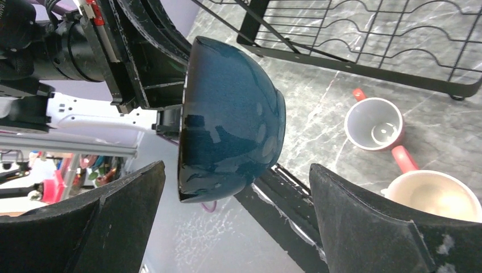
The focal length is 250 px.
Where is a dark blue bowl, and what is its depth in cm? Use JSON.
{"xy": [231, 136], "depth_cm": 14.1}
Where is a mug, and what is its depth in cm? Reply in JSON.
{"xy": [374, 119], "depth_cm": 36.9}
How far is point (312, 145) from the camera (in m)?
0.456
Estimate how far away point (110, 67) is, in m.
0.202
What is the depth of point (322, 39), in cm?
47.3
